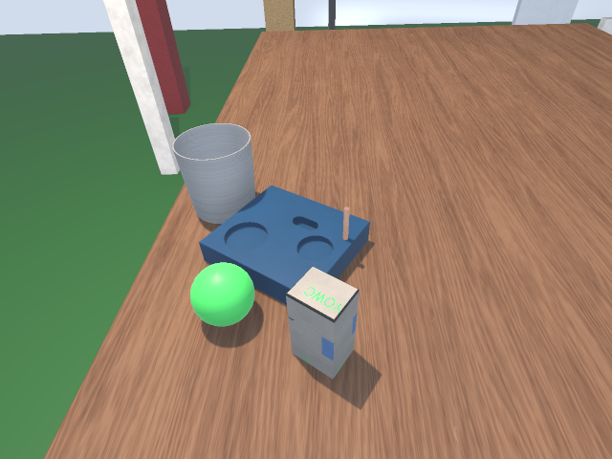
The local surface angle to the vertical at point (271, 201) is 90°.
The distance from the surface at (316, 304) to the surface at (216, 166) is 20.1 cm.
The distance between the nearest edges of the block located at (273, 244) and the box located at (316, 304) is 1.2 cm.
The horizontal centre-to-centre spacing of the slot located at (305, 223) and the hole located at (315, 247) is 3.9 cm.
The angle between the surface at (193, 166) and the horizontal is 88°.
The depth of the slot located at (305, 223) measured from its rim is 0.9 cm.
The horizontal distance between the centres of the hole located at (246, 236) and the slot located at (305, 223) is 6.2 cm.
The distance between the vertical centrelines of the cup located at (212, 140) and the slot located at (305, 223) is 12.2 cm.
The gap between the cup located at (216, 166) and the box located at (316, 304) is 16.7 cm.
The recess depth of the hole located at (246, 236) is 0.7 cm.
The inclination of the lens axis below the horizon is 41°.
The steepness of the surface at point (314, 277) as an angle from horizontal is 0°.
